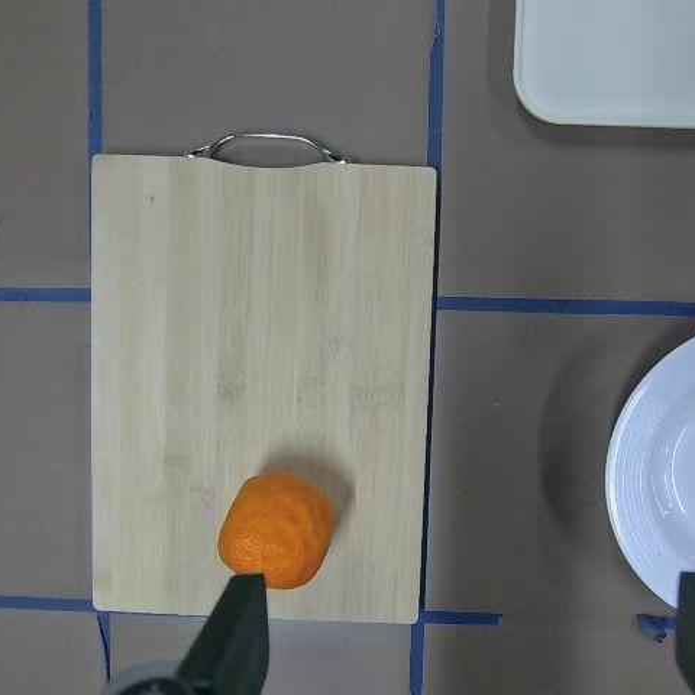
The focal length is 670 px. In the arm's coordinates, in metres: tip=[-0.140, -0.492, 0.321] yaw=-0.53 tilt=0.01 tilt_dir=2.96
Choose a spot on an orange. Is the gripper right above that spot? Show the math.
Orange: pixel (280, 524)
Spot straight below the gripper: (436, 378)
Offset right in the picture ≈ -0.103 m
Offset up in the picture ≈ -0.083 m
Picture right, in the arm's axes = (cos(yaw), sin(yaw)) = (cos(-0.53), sin(-0.53)) = (0.863, -0.506)
Picture up, in the arm's axes = (-sin(yaw), cos(yaw)) = (0.506, 0.863)
Move = offset right × picture right + offset up × picture up = -0.103 × (0.863, -0.506) + (-0.083) × (0.506, 0.863) = (-0.131, -0.020) m
Target = tip + move = (-0.140, -0.492) + (-0.131, -0.020) = (-0.271, -0.512) m
Distance to move = √((-0.131)² + (-0.020)²) = 0.133 m
Lined up (within 0.02 m)? 0.133 ≥ 0.02, so no
